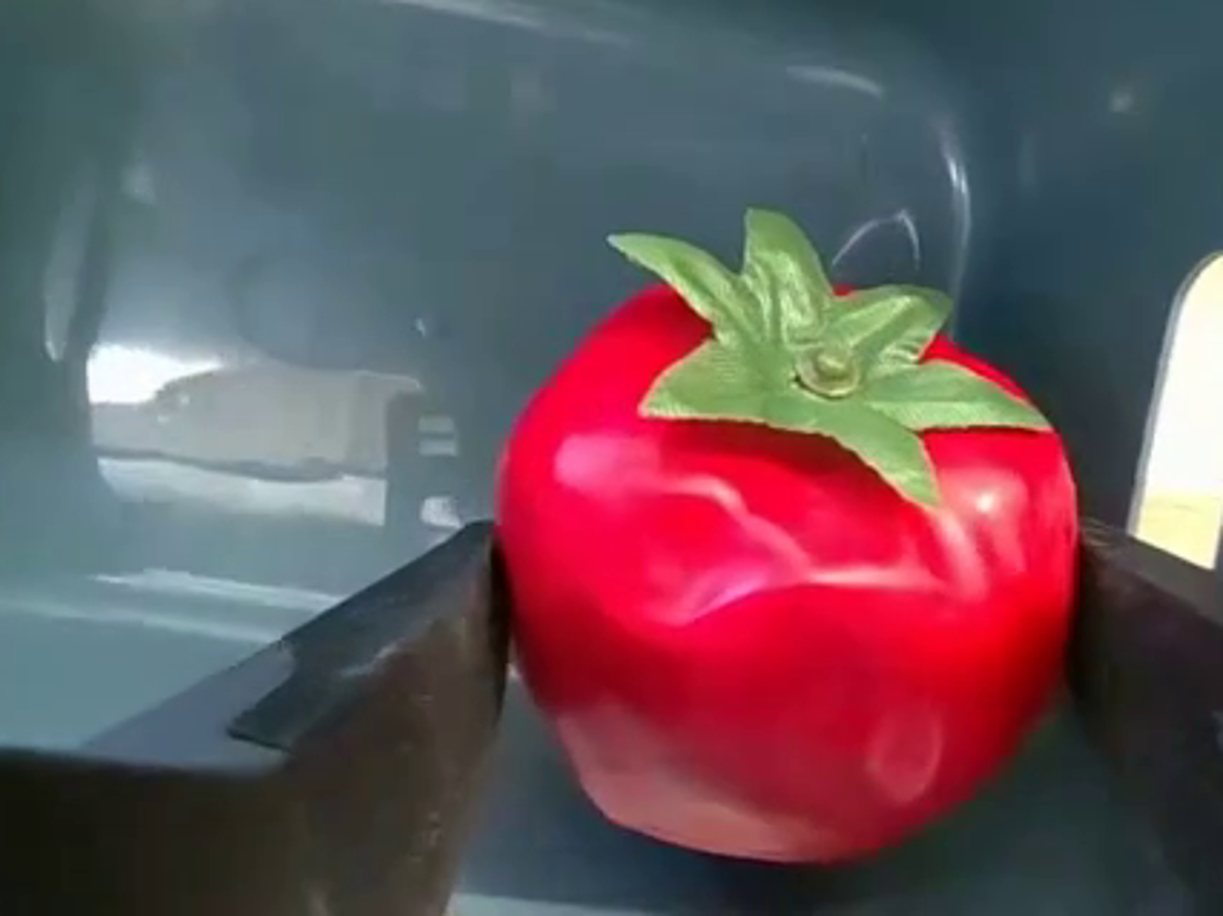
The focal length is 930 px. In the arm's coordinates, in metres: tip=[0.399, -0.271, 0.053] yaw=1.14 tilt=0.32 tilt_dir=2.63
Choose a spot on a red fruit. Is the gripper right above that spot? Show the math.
Red fruit: at (779, 572)
Spot straight below the gripper: (800, 559)
Offset right in the picture ≈ -0.005 m
Offset up in the picture ≈ 0.003 m
Picture right, in the arm's axes = (cos(yaw), sin(yaw)) = (cos(1.14), sin(1.14)) = (0.418, 0.909)
Picture up, in the arm's axes = (-sin(yaw), cos(yaw)) = (-0.909, 0.418)
Move = offset right * picture right + offset up * picture up = -0.005 * (0.418, 0.909) + 0.003 * (-0.909, 0.418) = (-0.005, -0.003) m
New position = tip + move = (0.399, -0.271) + (-0.005, -0.003) = (0.394, -0.274) m
Distance to move = sqrt((-0.005)^2 + (-0.003)^2) = 0.006 m
Lined up (within 0.02 m)? 0.006 < 0.02, so yes
